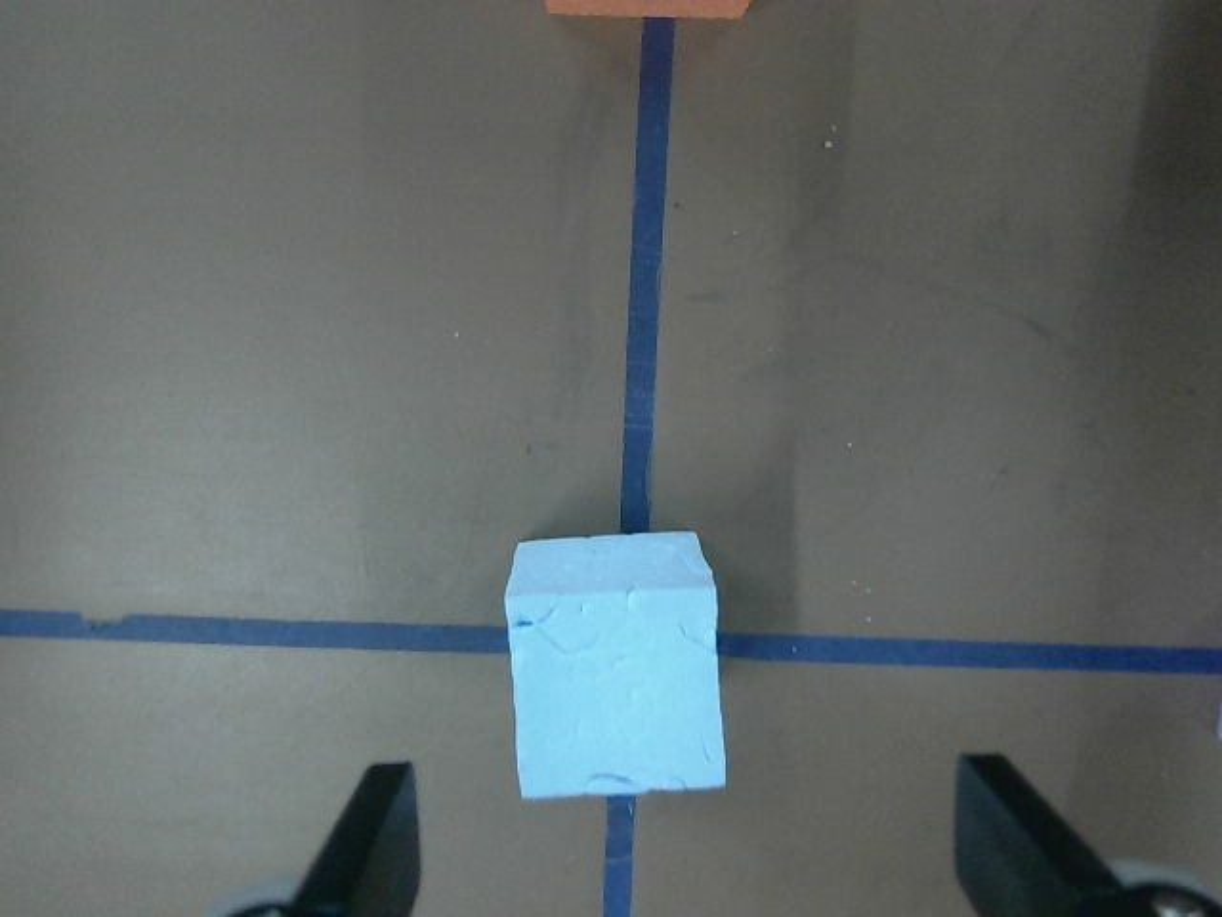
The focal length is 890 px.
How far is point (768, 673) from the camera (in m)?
0.312
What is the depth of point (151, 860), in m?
0.323
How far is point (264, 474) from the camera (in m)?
0.296
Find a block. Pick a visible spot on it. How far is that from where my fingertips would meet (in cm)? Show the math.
Where the fingertips would meet: pixel (680, 778), depth ≈ 16.0 cm
Block: pixel (613, 612), depth ≈ 24.6 cm
Ahead = object depth - fingertip depth = 24.6 - 16.0 = 8.6 cm
Right of the fingertips ≈ -1.2 cm
Down from the fingertips ≈ -1.5 cm
Straight-line distance = √(ahead² + right² + down²) = √(8.6² + (-1.2)² + (-1.5)²) = 8.8 cm
